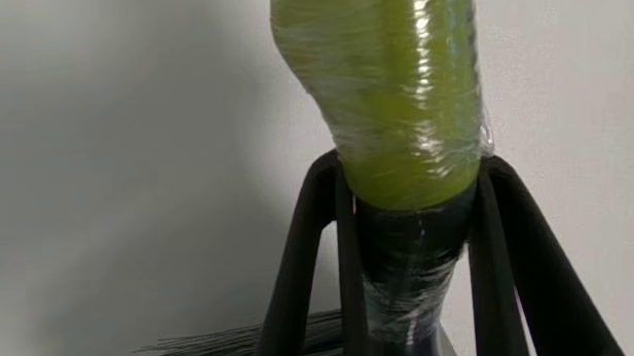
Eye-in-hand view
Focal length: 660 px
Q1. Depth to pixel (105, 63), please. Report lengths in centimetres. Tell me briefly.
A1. Somewhere near 16.5 cm.

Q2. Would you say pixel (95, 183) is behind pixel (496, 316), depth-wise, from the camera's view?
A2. yep

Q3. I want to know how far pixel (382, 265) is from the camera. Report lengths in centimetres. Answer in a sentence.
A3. I'd say 11.1 cm.

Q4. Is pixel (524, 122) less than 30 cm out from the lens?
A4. yep

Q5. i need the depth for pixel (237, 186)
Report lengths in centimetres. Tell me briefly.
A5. Depth: 17.6 cm.

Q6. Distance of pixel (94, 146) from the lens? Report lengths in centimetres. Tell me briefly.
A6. Around 16.8 cm.

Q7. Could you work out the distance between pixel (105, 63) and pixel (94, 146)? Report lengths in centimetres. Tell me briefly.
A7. Somewhere around 2.0 cm.

